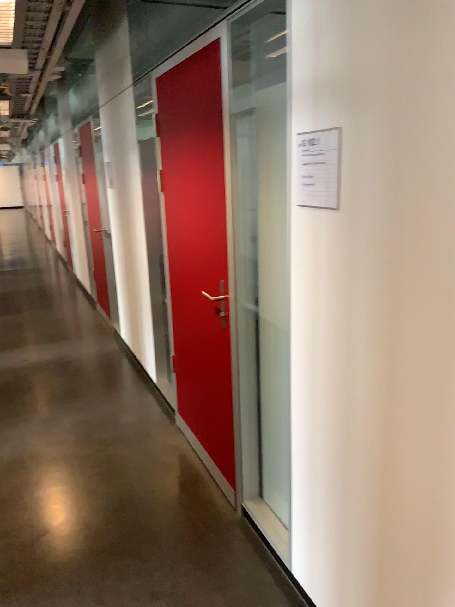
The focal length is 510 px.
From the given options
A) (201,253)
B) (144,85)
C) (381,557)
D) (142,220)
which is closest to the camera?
(381,557)

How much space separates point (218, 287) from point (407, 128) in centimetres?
132

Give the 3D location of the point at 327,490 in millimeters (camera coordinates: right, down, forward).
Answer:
(325, 627, 1636)

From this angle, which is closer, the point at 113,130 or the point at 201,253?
the point at 201,253

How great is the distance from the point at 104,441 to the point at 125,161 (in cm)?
200

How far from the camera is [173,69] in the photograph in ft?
8.31

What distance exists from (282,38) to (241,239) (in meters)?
0.75

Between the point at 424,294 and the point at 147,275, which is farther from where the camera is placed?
the point at 147,275

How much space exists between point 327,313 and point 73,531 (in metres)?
1.66

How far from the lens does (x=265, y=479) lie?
2.32 metres

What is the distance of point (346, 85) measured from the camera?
129 cm

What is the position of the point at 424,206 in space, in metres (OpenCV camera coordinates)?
(0.43, -0.20, 1.09)

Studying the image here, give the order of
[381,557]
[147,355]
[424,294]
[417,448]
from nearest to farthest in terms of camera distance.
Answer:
1. [424,294]
2. [417,448]
3. [381,557]
4. [147,355]

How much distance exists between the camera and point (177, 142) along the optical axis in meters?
2.64

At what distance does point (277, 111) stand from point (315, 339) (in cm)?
87

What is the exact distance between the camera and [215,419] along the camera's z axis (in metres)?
2.62

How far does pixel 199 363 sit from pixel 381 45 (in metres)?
1.90

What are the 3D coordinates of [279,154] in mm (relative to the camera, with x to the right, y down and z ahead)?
(200, -537, 1904)

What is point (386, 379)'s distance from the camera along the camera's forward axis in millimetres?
1288

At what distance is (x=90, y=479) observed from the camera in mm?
2730

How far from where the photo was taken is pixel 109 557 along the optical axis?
2176 mm

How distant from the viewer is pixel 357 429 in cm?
144

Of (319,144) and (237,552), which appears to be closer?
(319,144)
